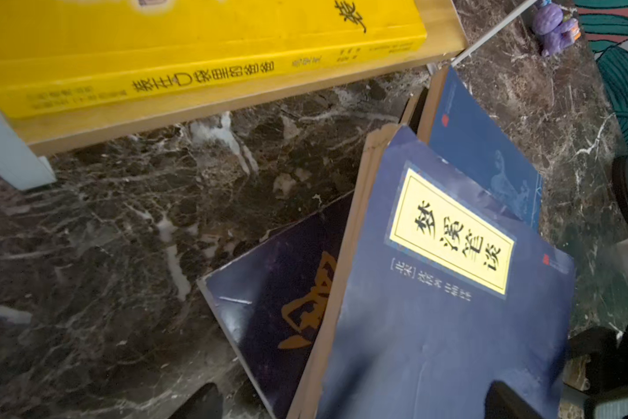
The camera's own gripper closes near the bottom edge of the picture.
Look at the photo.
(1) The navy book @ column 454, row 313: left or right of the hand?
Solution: right
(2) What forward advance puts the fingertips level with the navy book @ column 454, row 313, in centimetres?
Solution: 4.6
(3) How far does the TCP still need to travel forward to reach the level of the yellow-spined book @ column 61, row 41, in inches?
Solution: 1.9
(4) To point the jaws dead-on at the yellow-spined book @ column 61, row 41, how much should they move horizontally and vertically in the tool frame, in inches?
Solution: 3.7 to the left and 3.8 up
